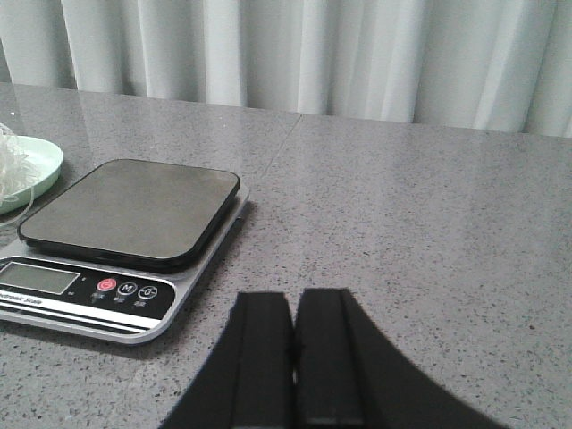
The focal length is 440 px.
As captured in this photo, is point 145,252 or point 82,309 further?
point 145,252

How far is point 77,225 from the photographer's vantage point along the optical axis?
330 millimetres

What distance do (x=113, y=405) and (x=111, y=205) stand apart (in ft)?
0.547

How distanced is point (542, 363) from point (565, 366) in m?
0.013

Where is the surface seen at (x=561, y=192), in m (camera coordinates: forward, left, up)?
(0.479, -0.300, 0.012)

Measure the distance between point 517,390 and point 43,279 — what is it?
0.303m

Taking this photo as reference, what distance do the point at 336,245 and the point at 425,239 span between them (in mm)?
81

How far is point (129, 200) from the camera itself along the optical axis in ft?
1.194

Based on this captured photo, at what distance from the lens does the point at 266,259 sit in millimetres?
357

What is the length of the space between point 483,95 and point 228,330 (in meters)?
0.659

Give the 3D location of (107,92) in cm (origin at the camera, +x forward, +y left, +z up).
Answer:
(77.1, 30.6, 19.4)

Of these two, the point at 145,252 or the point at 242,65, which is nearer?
the point at 145,252

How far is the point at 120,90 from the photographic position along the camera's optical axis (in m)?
0.780

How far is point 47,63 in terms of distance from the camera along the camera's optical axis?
0.781 meters

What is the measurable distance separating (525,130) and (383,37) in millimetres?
254

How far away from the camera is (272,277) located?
33.8 cm

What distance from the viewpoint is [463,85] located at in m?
0.655

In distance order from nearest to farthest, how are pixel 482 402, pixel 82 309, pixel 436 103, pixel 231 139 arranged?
pixel 482 402, pixel 82 309, pixel 231 139, pixel 436 103

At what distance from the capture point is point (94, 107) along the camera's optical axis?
2.257 feet

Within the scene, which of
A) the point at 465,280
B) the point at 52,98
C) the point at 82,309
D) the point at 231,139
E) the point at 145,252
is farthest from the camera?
the point at 52,98

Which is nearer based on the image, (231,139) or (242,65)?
(231,139)

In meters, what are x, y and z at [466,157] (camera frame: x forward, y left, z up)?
(0.557, -0.231, 0.058)

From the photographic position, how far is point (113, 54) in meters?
0.750
